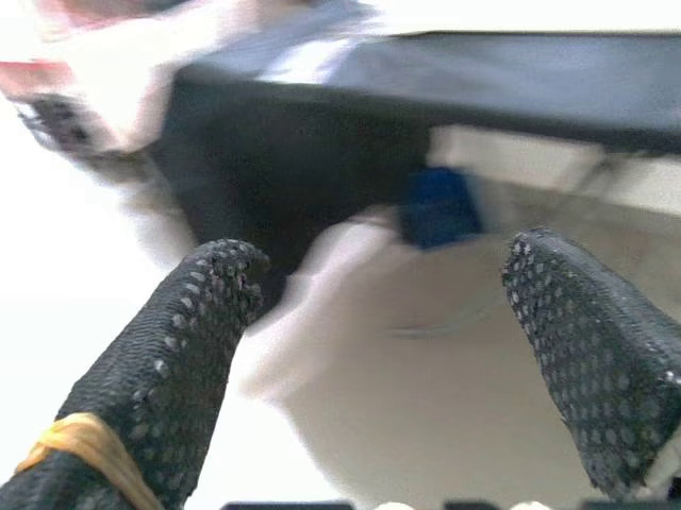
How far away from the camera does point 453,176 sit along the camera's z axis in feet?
2.718

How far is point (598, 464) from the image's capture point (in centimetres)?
7.2

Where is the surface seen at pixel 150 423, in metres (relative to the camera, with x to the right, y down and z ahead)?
(-0.028, 0.025, 0.063)

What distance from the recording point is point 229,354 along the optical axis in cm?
8.2

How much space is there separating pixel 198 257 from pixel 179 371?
0.025 m

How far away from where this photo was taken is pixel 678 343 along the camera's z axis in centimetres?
6.0

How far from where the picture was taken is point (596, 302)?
6.9 cm

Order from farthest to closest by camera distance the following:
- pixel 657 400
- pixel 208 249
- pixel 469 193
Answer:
1. pixel 469 193
2. pixel 208 249
3. pixel 657 400

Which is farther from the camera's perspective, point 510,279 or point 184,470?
point 510,279

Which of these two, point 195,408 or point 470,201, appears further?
point 470,201

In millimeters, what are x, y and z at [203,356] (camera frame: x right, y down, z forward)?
(-23, 17, 71)

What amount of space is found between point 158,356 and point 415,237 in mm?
829

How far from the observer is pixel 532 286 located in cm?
8.8

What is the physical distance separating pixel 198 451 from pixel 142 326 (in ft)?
0.076

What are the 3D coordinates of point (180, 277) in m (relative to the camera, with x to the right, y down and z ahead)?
(-0.029, 0.005, 0.077)

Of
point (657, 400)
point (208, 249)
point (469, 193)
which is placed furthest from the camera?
point (469, 193)

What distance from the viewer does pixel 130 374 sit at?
0.205ft

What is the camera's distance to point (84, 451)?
0.057m

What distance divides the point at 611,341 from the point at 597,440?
0.058 feet

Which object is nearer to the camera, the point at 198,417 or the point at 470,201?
the point at 198,417

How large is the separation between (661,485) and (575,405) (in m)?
0.015

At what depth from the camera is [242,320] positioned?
89mm
